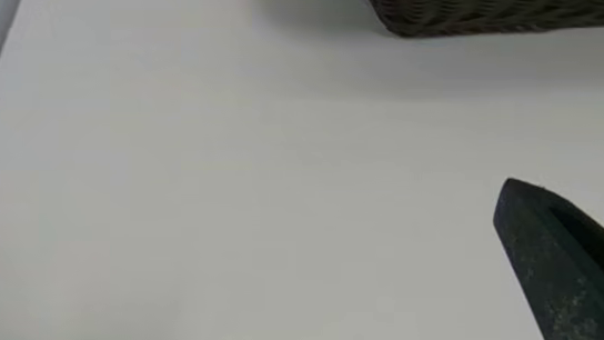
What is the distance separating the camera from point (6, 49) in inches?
18.58

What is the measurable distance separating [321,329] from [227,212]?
8.4cm

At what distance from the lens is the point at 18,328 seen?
1.159 ft

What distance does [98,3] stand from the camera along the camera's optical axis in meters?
0.495

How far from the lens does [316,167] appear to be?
0.412 meters

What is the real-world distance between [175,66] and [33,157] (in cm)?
10.8

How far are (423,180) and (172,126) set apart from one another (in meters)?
0.149

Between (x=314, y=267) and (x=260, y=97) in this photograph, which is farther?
(x=260, y=97)

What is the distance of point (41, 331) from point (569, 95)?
32.2 centimetres

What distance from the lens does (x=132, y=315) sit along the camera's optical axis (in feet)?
1.176

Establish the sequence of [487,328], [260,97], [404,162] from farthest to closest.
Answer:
[260,97], [404,162], [487,328]

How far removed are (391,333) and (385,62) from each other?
17.7 centimetres

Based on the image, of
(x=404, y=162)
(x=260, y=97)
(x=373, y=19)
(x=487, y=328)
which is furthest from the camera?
(x=373, y=19)

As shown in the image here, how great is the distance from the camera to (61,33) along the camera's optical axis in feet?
1.571

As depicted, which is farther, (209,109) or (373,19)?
(373,19)

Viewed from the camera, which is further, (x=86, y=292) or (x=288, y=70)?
(x=288, y=70)

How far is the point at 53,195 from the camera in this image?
40.2 centimetres

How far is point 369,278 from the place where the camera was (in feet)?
1.220

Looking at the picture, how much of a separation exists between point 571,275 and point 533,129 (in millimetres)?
333

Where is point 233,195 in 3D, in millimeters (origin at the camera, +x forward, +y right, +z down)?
(401, -39, 14)

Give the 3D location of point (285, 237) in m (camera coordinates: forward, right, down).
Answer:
(0.386, -0.010, 0.036)

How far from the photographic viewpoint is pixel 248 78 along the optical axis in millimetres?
451

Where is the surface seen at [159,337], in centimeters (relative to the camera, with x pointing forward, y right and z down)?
(35.2, -7.2, 8.4)
